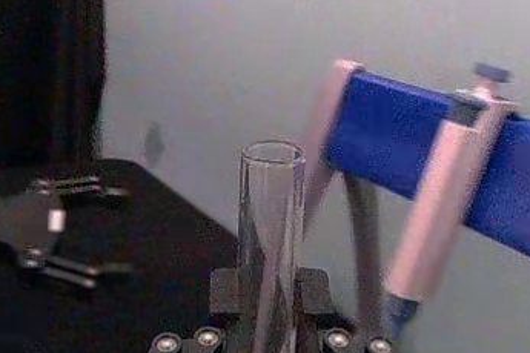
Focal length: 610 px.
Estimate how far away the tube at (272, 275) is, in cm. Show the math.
Actual size ≈ 1.3 cm
Edges: (239, 274), (294, 276)
Apparent size = √((294 − 239)² + (276 − 274)²) = 55 px
Distance = focal length × actual size / apparent size = 610 × 1.3 / 55 = 14.4 cm
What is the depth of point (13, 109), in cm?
105.8
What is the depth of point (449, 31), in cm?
48.4
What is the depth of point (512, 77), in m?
0.44
